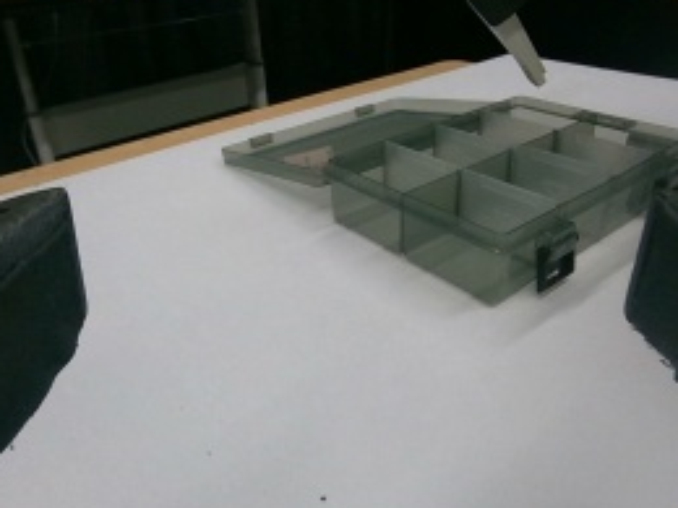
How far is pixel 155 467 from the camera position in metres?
0.204

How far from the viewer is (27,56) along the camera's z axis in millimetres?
1595

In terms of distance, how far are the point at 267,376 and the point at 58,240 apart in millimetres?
168

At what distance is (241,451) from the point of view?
209mm

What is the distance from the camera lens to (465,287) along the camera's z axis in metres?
0.292

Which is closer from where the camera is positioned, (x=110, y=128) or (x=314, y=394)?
(x=314, y=394)

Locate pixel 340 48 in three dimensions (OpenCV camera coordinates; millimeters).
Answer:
(3, -773, 2095)

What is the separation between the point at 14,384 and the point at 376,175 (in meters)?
0.312

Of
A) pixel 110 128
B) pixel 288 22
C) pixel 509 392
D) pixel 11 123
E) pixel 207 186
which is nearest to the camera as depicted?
pixel 509 392

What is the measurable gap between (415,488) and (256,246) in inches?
7.24

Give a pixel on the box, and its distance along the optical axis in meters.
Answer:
[491, 186], 0.311 meters

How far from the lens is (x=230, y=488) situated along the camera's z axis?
0.644 feet

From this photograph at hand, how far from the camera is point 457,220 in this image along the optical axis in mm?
278

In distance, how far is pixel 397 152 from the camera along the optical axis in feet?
1.172

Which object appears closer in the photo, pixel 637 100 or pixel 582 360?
pixel 582 360

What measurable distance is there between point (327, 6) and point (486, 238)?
6.418 feet

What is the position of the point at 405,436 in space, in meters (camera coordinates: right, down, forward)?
(0.024, 0.068, 0.214)

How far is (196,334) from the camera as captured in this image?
10.59 inches
